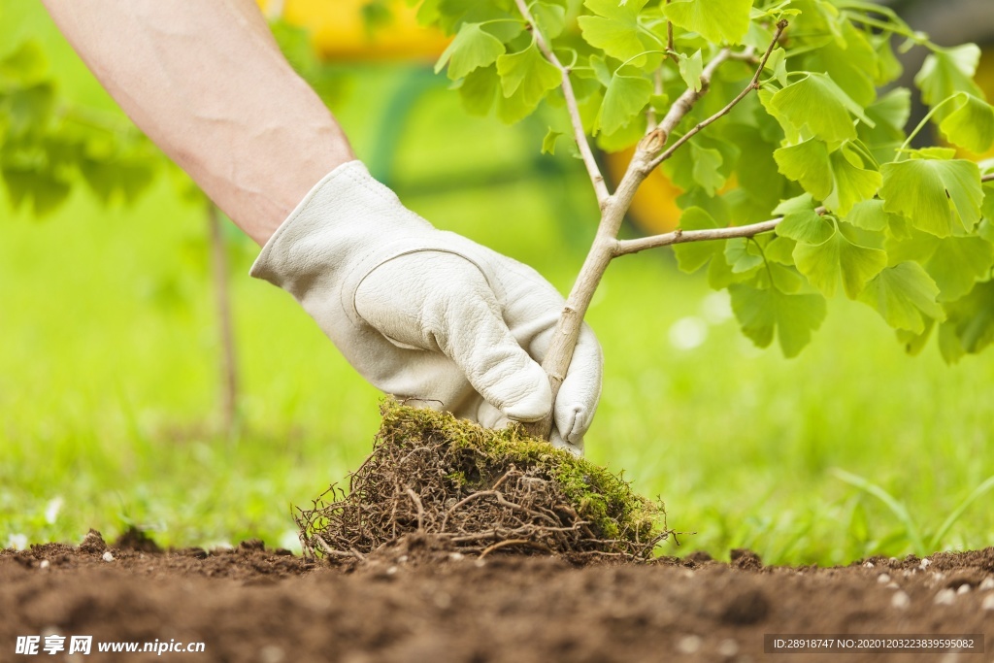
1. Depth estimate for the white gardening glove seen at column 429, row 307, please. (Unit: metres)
0.805 m
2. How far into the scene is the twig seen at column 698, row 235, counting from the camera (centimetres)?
80.6 cm
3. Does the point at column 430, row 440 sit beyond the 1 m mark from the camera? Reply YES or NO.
NO
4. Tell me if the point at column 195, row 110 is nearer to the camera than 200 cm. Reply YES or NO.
YES
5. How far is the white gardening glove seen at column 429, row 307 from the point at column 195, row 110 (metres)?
0.181 m
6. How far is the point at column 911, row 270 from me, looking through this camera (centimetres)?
79.1 cm
